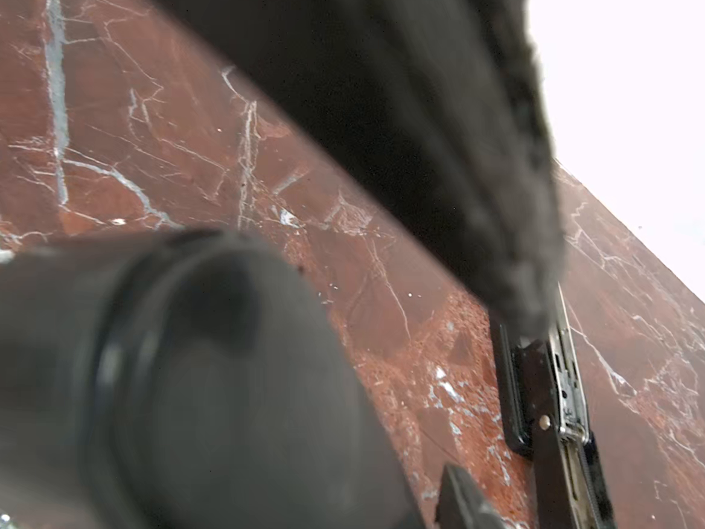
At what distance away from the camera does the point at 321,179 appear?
24.8 centimetres

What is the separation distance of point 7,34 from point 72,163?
86mm

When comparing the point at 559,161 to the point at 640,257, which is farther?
the point at 559,161

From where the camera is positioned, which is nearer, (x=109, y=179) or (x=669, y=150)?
(x=109, y=179)

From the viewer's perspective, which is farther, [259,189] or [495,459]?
[259,189]

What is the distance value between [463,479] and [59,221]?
169 mm

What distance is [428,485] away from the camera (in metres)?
0.174

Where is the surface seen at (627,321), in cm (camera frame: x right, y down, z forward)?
(21.6, 4.2, 32.3)

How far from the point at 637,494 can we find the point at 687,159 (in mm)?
339

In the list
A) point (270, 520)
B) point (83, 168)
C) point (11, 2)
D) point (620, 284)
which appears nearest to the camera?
point (270, 520)

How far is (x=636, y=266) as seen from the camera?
0.390 meters

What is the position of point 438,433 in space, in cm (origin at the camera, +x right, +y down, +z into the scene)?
(3.9, 7.2, 18.9)

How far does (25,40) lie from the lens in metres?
0.204

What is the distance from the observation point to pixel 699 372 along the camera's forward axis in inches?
12.91

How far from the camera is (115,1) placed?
0.254 m

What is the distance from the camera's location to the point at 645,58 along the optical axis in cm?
40.6

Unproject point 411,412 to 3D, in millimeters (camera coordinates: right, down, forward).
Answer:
(27, 63, 188)

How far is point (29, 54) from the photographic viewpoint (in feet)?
0.655

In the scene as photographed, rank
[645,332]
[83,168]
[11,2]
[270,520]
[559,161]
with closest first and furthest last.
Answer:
[270,520] → [83,168] → [11,2] → [645,332] → [559,161]

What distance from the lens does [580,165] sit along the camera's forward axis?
0.472 m

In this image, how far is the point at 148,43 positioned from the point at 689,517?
0.406m

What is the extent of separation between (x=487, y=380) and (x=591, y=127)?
0.365 m

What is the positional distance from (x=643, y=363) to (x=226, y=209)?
0.998 ft
